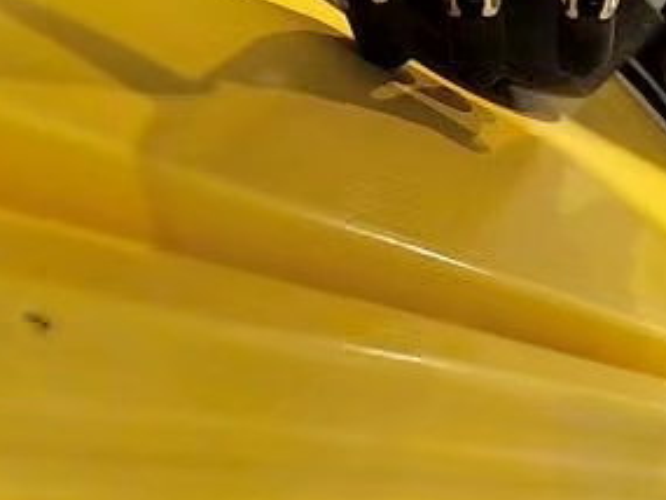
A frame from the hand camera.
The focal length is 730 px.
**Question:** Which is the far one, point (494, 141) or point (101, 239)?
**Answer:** Point (494, 141).

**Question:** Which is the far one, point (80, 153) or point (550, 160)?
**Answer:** Point (550, 160).

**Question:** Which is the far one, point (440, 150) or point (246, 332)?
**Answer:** Point (440, 150).

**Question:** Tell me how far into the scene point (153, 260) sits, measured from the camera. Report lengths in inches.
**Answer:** Roughly 3.2 in.

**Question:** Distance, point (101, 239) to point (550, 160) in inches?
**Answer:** Roughly 4.4 in.

